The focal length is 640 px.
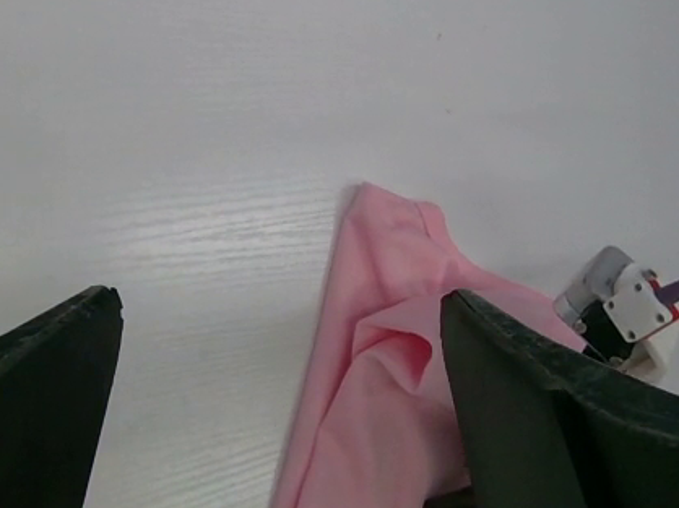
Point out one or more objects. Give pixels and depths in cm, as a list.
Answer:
- pink t-shirt [384,463]: 37.0 cm

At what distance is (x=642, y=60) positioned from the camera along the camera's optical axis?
54.2 centimetres

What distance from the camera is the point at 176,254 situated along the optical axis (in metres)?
0.317

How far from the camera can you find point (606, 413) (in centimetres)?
7.7

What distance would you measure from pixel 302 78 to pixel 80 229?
0.501ft

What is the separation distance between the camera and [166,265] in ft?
1.029

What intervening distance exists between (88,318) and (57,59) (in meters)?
0.212

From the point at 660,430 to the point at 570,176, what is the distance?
443mm

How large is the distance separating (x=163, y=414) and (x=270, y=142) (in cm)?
15.4

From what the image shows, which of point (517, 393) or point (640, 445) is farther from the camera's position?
point (517, 393)

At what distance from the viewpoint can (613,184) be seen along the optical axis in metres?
0.506

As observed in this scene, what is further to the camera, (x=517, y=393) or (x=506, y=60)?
(x=506, y=60)

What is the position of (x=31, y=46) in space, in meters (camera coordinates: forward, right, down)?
(0.286, -0.144, -0.098)

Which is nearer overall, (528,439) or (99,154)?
(528,439)

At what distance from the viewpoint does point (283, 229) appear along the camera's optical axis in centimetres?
35.0

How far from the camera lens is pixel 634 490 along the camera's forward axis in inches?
2.62

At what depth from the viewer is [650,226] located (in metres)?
0.529

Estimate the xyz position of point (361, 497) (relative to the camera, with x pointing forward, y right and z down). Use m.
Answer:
(0.364, 0.012, 0.137)
